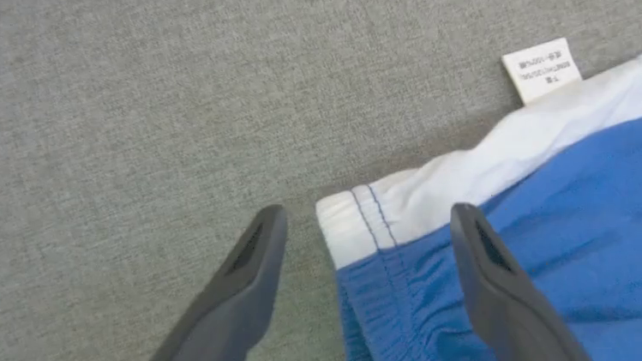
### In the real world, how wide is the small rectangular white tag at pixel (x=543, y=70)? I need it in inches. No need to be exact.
1

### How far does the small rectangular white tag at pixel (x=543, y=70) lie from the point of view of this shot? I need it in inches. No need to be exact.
6

